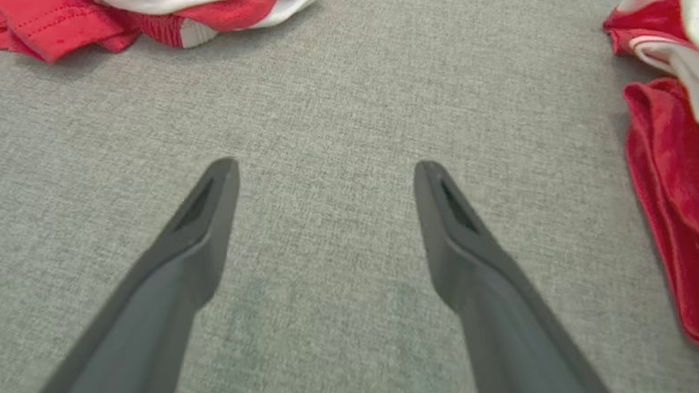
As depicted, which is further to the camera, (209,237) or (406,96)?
(406,96)

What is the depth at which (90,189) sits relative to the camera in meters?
0.147

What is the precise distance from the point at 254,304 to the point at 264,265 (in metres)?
0.012

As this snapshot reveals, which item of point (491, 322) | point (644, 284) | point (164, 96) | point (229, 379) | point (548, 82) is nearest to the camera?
point (491, 322)

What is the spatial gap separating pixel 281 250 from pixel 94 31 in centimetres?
12.7

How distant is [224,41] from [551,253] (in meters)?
0.159

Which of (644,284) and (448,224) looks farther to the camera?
(644,284)

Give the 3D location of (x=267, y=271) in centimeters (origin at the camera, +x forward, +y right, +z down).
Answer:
(13.9, -2.6, 2.3)

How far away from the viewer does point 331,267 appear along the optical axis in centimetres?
14.2

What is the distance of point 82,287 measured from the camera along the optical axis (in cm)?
13.1

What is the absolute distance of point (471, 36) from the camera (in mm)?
210

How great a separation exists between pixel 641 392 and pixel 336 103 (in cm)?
13.6

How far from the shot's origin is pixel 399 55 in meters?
0.197

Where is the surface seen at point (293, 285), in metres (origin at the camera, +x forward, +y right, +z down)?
(0.138, -0.017, 0.027)

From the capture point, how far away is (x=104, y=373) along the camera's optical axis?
0.061 meters

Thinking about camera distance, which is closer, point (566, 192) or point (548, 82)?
point (566, 192)

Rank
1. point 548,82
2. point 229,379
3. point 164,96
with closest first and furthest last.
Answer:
point 229,379 → point 164,96 → point 548,82

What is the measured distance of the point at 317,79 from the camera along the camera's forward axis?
18.4cm

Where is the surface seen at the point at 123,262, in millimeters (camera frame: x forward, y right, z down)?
(136, -71, 21)

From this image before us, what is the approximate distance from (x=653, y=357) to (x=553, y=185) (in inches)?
2.37

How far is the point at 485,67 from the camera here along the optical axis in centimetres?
19.8

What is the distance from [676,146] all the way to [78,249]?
0.208m

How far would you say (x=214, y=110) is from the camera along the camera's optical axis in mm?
170
